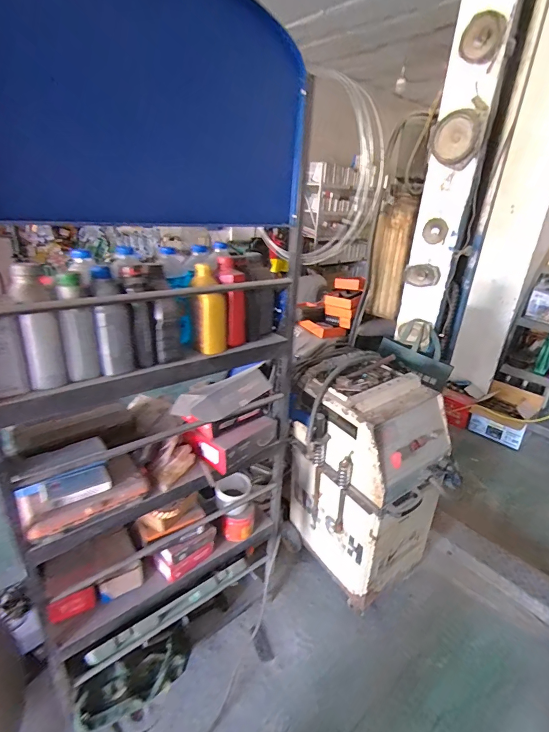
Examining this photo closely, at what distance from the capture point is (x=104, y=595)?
107.8 centimetres

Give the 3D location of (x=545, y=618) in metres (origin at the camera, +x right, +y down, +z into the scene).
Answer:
(1.129, 1.053, 1.549)

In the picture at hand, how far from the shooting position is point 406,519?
1355mm

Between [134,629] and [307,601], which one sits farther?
[307,601]

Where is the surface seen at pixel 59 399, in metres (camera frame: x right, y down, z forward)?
(-0.433, 0.068, 0.751)

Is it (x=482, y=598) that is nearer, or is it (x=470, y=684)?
(x=470, y=684)

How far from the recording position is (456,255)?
58.33 inches

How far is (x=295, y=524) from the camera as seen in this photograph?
1765 millimetres

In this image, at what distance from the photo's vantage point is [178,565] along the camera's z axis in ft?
3.79

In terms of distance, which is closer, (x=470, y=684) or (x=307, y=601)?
(x=470, y=684)

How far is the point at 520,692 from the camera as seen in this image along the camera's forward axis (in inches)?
52.38

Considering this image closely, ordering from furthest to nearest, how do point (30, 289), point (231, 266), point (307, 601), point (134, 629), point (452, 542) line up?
1. point (452, 542)
2. point (307, 601)
3. point (134, 629)
4. point (231, 266)
5. point (30, 289)

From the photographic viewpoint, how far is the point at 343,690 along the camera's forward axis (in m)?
1.33

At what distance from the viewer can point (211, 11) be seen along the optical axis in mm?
655

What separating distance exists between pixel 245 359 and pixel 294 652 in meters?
1.18

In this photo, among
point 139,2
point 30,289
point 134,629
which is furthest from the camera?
point 134,629

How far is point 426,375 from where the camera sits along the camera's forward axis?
1.63 meters

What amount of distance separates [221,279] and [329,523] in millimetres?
1110

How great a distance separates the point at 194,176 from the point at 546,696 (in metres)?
2.04

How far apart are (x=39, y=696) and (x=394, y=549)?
1366 mm

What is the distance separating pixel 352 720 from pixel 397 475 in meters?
0.84

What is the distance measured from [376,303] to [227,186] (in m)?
1.03

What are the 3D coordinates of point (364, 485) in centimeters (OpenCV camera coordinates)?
(30.2, 40.3, 125.1)
